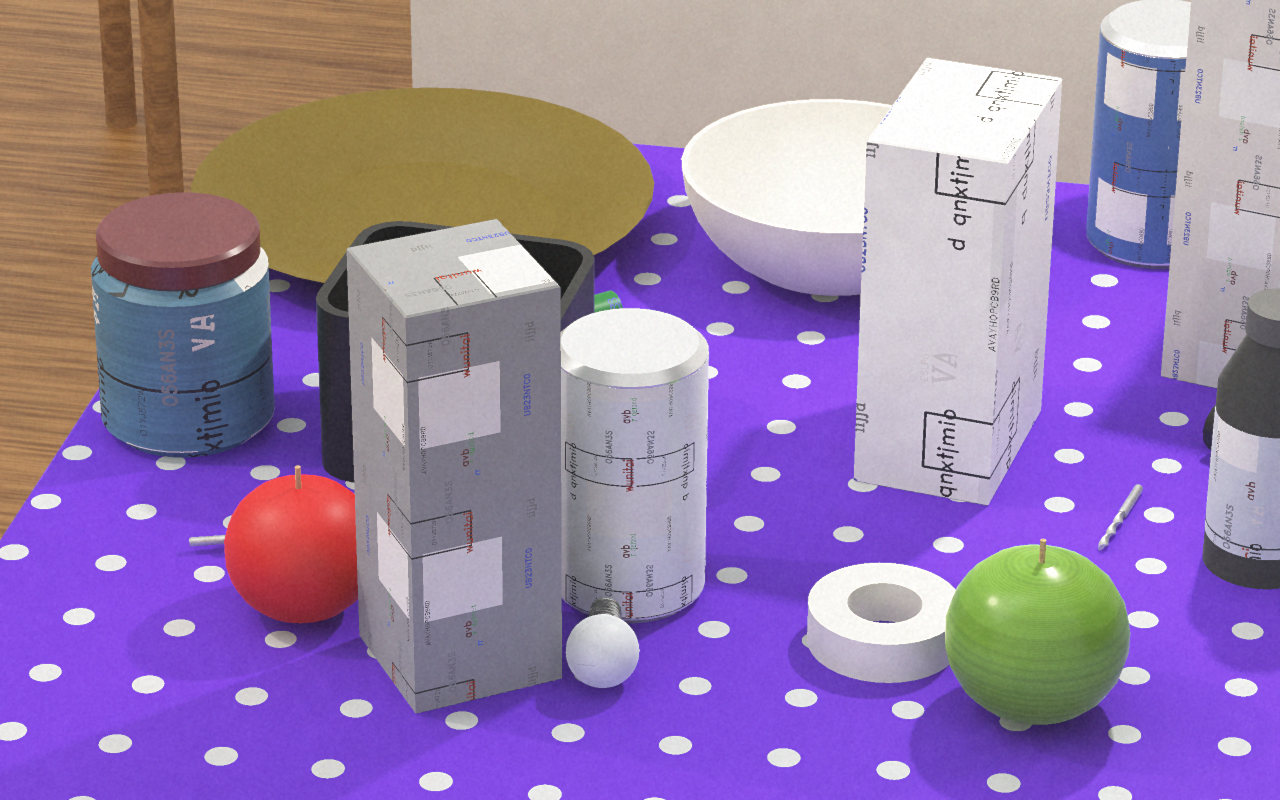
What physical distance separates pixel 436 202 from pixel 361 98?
0.098 meters

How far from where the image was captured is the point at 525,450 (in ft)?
5.214

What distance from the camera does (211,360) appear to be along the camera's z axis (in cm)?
178.3

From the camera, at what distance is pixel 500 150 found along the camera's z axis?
207.7cm

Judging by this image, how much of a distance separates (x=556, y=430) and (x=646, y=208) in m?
0.409

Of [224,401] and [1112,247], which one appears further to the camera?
[1112,247]

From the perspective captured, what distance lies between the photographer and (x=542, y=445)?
1.592m

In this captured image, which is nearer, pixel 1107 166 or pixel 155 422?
pixel 155 422

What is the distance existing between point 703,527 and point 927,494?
0.142 metres

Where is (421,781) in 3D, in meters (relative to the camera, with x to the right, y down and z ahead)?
(-0.088, 0.153, 1.585)

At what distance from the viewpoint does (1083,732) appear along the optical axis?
1.619 metres

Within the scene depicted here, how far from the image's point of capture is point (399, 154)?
2.078 meters

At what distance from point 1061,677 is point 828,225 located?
477 millimetres

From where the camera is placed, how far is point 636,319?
5.485ft

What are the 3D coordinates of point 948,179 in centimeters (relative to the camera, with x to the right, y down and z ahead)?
(13.3, -9.5, 170.7)

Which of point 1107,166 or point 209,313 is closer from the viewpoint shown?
point 209,313

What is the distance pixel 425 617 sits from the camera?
63.24 inches
